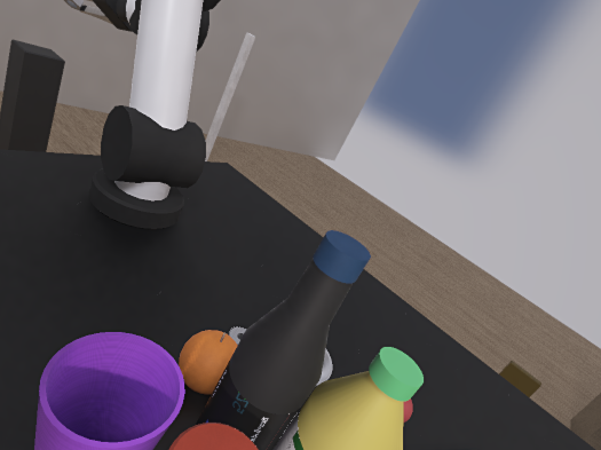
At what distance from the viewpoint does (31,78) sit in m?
1.267

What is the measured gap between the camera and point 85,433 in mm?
280

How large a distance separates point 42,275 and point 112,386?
208 millimetres

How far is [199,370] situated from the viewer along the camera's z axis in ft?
1.152

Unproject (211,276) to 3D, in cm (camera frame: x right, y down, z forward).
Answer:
(-12.5, 7.2, 54.6)

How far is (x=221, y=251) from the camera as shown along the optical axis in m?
0.615

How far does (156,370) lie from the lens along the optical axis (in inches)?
10.40

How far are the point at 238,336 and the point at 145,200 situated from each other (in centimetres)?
25.5

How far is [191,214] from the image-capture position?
26.43 inches

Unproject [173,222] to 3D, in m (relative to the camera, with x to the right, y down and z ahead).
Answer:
(-0.197, -0.003, 0.605)

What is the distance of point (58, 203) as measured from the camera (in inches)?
20.85

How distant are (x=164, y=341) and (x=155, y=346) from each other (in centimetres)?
16.1

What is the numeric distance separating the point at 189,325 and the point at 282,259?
0.260 meters

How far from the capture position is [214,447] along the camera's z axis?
0.209 meters
